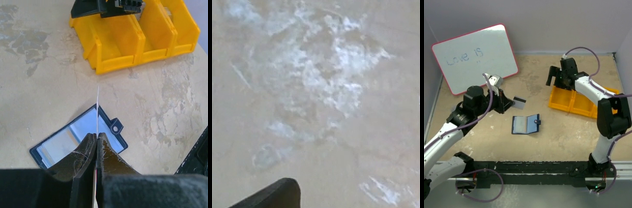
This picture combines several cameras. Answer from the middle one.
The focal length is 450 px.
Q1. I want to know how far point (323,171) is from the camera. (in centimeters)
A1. It's about 26.9 centimeters away.

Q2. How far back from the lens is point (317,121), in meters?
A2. Estimated at 0.265 meters.

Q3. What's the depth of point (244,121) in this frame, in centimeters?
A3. I'd say 29.3 centimeters.

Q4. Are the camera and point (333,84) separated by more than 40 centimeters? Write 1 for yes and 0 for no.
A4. 0

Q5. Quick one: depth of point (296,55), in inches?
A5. 10.4 inches.

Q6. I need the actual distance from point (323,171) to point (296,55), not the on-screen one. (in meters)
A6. Around 0.068 meters.

